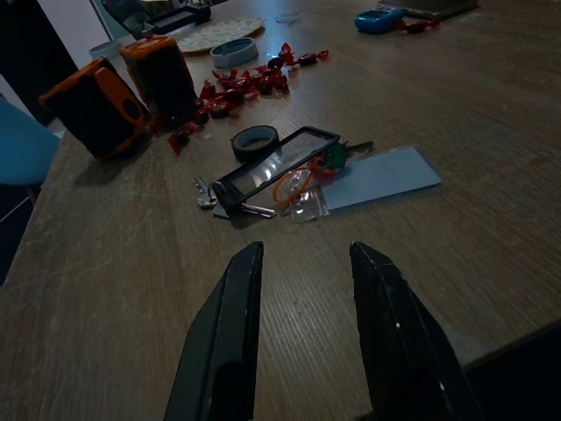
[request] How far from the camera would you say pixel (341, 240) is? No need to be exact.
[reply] Roughly 24 centimetres.
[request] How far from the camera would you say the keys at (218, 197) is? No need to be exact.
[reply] Roughly 30 centimetres.
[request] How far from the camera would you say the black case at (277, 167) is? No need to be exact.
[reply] Roughly 31 centimetres.
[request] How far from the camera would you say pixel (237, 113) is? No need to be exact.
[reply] Roughly 44 centimetres.
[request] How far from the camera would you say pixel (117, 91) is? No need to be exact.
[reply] Roughly 40 centimetres.
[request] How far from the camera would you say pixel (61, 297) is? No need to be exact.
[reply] Roughly 26 centimetres.
